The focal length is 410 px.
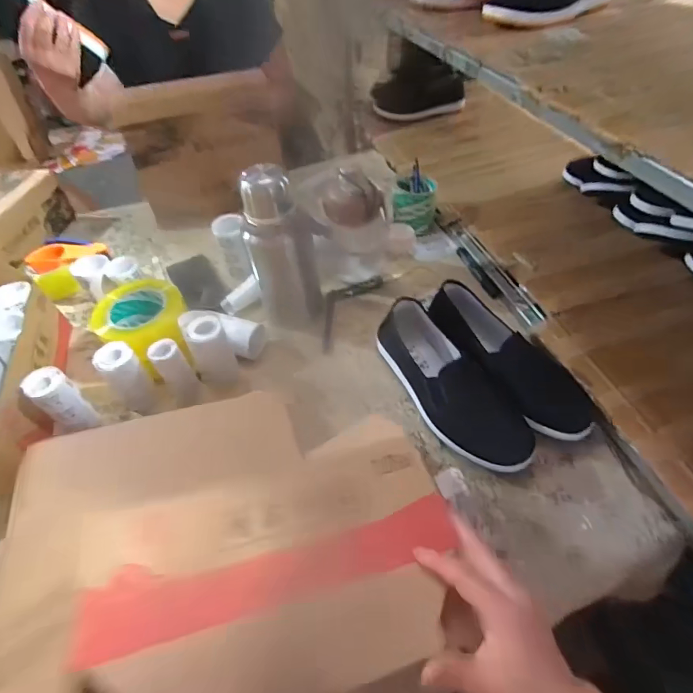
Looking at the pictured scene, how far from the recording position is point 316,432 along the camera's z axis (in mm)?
560

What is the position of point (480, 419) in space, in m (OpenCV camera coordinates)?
(0.168, 0.092, 0.518)

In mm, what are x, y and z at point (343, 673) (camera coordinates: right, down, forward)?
(-2, 236, 299)

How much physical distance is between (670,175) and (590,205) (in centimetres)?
48.4

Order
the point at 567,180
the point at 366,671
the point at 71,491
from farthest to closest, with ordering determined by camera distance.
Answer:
1. the point at 567,180
2. the point at 71,491
3. the point at 366,671

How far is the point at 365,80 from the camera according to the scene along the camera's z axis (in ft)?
5.05

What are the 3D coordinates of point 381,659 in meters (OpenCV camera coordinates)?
(0.026, 0.230, 0.303)

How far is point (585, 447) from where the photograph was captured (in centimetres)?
53.7

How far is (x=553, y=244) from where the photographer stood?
730mm

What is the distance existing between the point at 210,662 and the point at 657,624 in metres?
0.71

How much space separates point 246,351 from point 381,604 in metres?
0.39

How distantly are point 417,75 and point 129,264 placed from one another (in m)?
1.09

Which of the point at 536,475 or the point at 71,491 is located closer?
the point at 71,491

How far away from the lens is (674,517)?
0.48m

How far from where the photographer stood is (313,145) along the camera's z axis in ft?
7.47

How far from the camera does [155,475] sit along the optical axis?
0.47 meters

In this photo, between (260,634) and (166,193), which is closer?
(260,634)

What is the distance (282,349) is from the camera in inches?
25.49

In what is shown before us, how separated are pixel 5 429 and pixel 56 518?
0.16 meters

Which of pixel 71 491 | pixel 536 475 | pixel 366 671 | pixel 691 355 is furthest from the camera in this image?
pixel 691 355

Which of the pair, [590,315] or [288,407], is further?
[590,315]

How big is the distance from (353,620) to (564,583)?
273mm

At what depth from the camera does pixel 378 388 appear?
602mm
